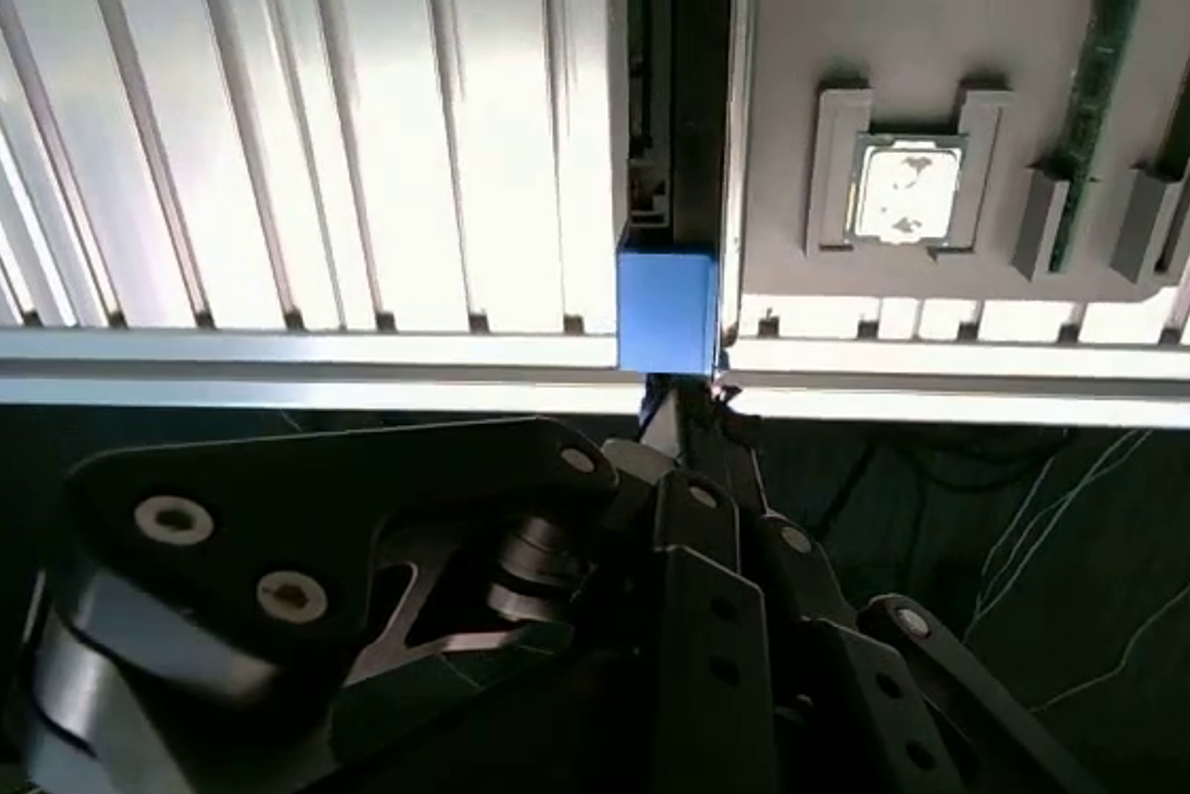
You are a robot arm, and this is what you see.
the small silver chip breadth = 3.4 centimetres.
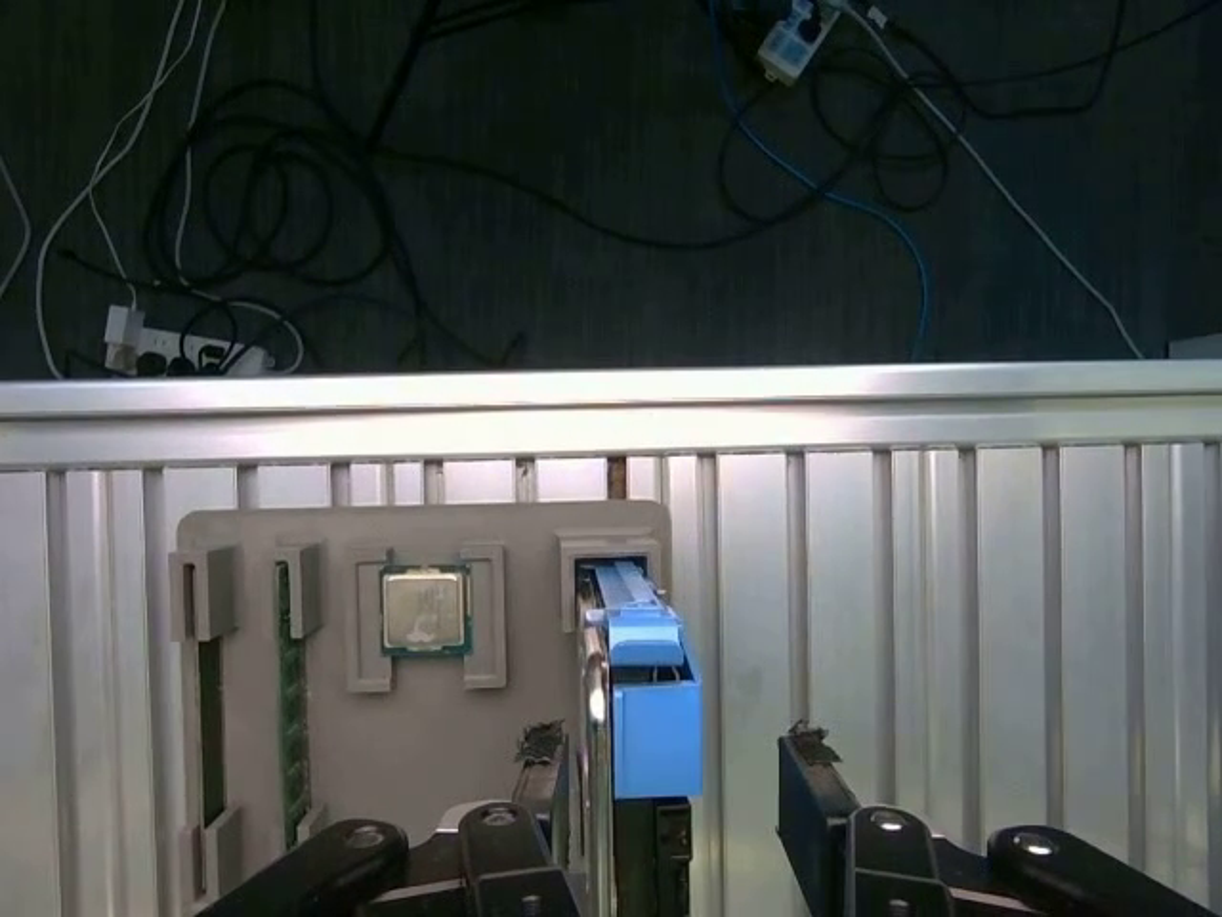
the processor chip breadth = 3.4 centimetres.
